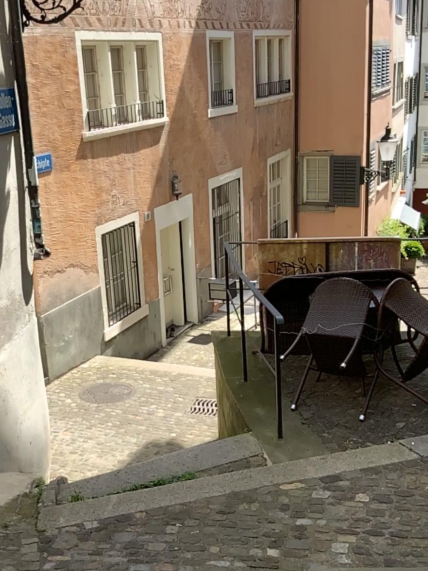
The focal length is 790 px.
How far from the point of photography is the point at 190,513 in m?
4.22

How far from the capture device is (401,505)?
4.14 meters

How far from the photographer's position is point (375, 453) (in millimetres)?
4840

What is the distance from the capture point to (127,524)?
13.6 feet

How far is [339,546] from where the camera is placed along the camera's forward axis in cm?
375
